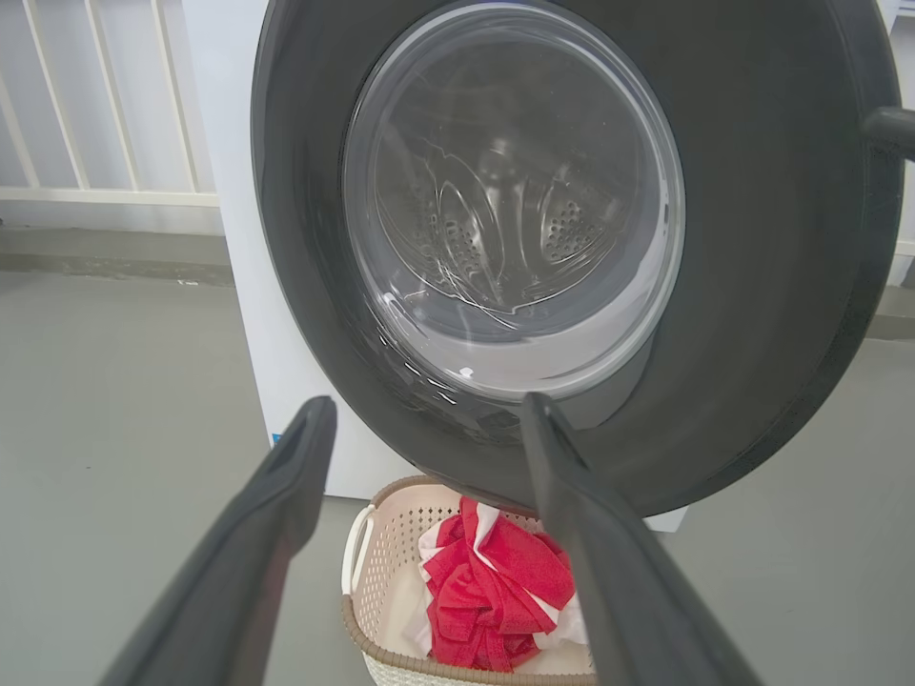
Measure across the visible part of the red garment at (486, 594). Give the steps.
Real span ≈ 15.7 cm
Opposite edges: (424, 565), (554, 627)
Span in pixels = sqrt((554 - 424)^2 + (627 - 565)^2) = 144 px
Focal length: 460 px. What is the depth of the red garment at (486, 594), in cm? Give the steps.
Distance = focal length * real span / span in pixels = 460 * 15.7 / 144 = 50.2 cm
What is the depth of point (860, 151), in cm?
19.7
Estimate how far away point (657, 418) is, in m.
0.32
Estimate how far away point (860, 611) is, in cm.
58.5
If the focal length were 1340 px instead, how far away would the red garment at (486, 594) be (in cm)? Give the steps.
Distance = focal length * real span / span in pixels = 1340 * 15.7 / 144 = 146.1 cm
